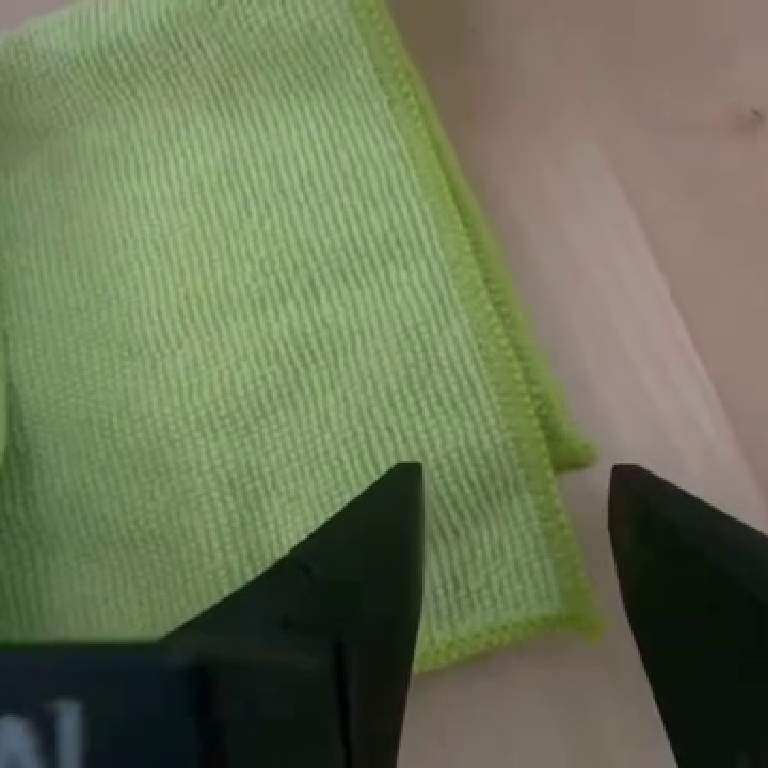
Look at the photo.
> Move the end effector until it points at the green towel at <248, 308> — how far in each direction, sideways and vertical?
5.4 centimetres to the left, then 2.1 centimetres up
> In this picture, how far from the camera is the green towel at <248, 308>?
14.0 centimetres
